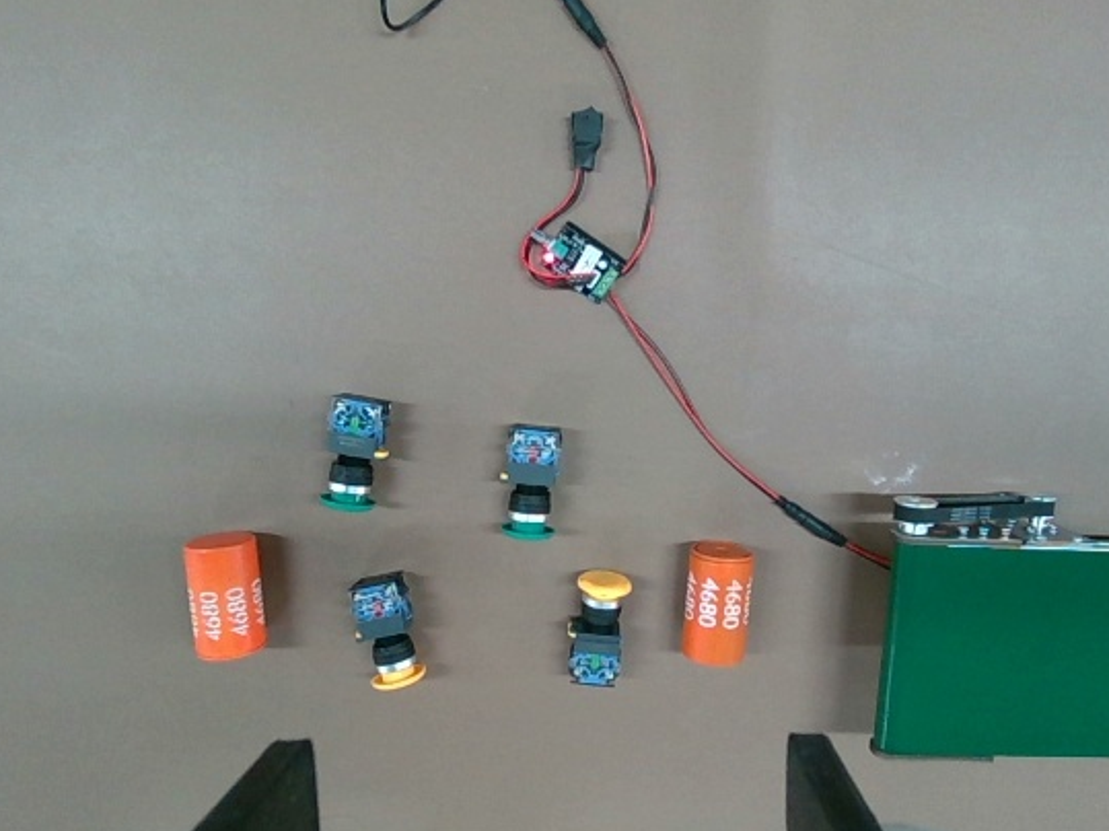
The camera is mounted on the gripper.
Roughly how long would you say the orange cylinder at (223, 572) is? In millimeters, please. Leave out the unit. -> 87
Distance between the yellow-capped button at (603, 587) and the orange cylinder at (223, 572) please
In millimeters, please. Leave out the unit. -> 260
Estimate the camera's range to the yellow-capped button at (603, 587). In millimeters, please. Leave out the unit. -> 562
